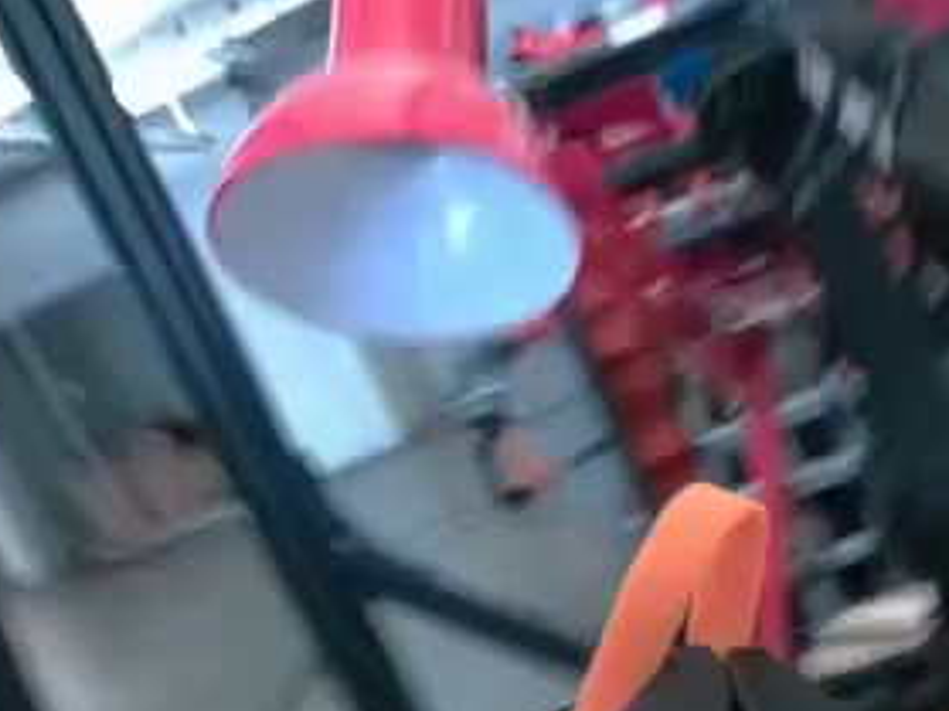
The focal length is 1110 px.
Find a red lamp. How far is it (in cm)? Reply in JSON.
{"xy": [392, 222], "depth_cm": 36.8}
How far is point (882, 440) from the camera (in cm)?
61.7
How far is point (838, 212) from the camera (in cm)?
62.1
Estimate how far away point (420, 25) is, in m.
0.38
